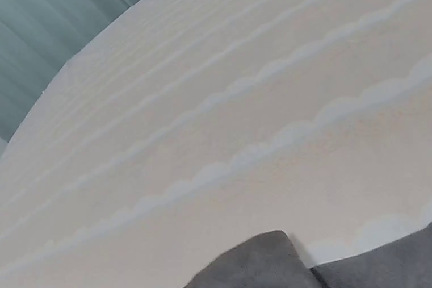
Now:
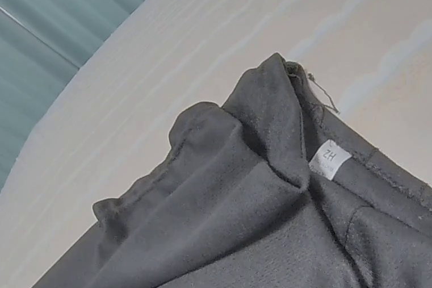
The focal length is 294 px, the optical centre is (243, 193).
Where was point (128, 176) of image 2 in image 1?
[149, 260]
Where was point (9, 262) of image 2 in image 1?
[0, 244]
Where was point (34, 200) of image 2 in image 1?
[39, 174]
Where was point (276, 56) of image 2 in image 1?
out of view
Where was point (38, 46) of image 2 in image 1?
out of view
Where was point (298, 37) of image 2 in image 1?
out of view
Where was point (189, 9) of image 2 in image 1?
out of view
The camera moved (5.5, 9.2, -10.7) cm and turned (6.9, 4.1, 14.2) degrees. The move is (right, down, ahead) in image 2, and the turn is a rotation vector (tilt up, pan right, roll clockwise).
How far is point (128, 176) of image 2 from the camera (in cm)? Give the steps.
In image 1: (149, 260)
Lens distortion: too large to triangulate
Depth by eye ≈ 27.1 cm
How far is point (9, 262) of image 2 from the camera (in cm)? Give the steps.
In image 1: (0, 244)
Lens distortion: too large to triangulate
Depth by eye ≈ 44.0 cm
